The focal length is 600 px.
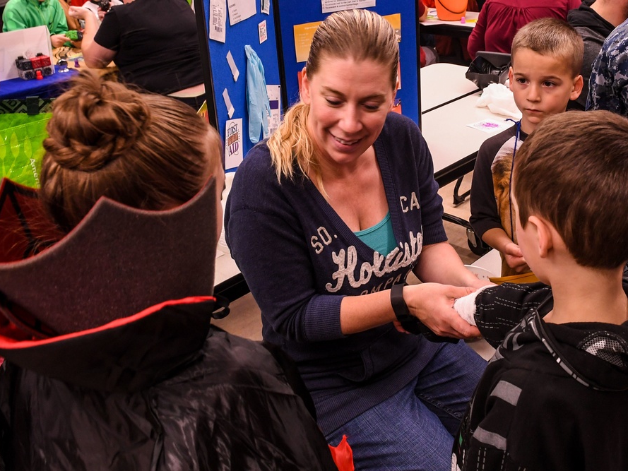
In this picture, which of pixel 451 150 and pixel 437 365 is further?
pixel 451 150

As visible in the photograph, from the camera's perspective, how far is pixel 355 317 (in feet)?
4.69

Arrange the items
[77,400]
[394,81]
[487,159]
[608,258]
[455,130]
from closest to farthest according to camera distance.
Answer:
1. [77,400]
2. [608,258]
3. [394,81]
4. [487,159]
5. [455,130]

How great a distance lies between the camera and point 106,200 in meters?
0.75

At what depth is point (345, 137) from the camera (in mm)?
1451

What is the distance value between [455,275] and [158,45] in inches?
121

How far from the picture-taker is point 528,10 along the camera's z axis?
406 centimetres

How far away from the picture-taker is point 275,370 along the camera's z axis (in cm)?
98

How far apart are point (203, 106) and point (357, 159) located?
4.01ft

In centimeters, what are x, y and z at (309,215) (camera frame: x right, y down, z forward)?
(-1, -5, 146)

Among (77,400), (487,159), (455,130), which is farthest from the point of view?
(455,130)

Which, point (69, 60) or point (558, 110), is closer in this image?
point (558, 110)

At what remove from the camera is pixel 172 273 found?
840 mm

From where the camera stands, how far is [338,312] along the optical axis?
1434mm

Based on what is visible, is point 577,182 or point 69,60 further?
point 69,60

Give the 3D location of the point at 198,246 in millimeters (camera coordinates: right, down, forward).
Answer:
(-168, 15, 872)

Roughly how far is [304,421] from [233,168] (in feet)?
5.62

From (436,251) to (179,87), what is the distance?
2.88 m

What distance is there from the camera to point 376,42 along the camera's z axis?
1.39 m

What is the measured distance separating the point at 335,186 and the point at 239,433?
81 centimetres

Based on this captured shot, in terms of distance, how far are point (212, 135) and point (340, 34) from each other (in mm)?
531

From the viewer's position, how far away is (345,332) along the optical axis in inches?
56.7

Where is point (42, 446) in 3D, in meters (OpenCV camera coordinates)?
(-0.39, 0.31, 0.86)
